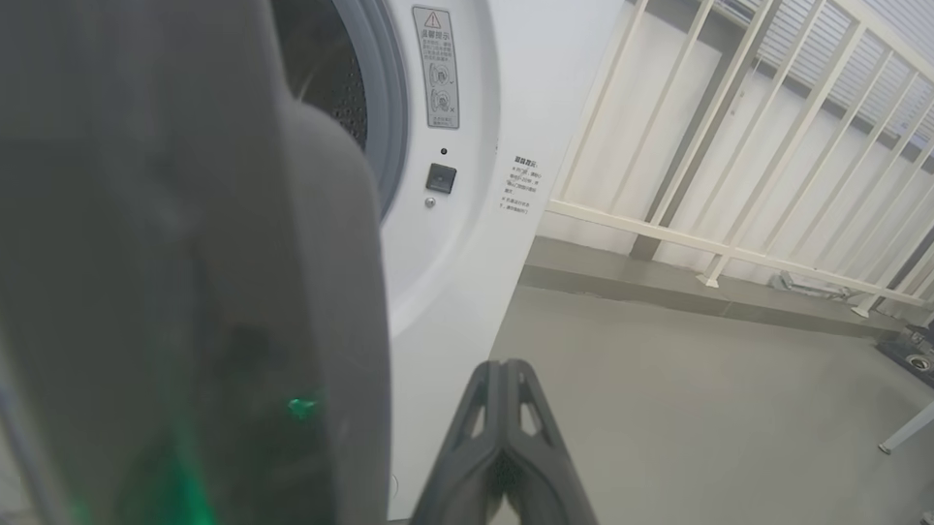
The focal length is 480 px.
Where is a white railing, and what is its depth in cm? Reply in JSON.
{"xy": [846, 227], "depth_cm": 172.2}
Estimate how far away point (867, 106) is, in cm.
142.8
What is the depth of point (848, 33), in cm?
121.8
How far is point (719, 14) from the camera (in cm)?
116.5
